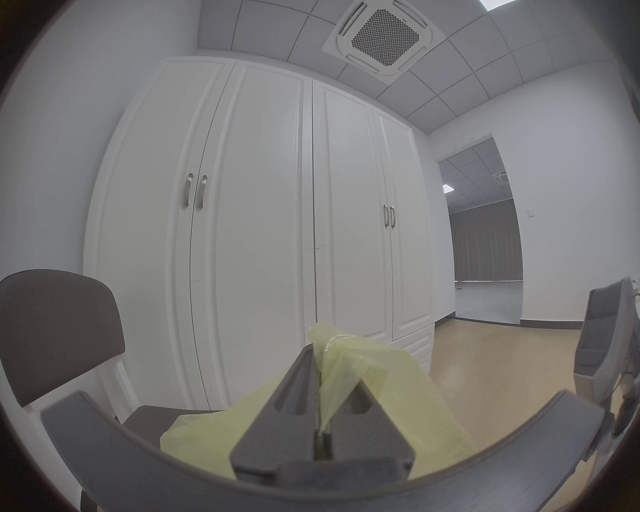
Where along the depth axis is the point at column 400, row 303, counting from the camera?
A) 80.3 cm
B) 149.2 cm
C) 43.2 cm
A
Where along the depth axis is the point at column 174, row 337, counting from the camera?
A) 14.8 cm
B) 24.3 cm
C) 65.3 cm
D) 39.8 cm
D
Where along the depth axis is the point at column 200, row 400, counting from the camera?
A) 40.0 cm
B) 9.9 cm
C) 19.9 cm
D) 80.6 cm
A
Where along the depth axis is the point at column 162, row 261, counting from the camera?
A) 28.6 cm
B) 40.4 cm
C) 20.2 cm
B
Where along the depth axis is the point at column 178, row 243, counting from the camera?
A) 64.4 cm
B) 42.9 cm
B
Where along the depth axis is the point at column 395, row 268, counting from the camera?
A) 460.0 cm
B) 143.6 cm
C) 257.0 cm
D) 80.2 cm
D
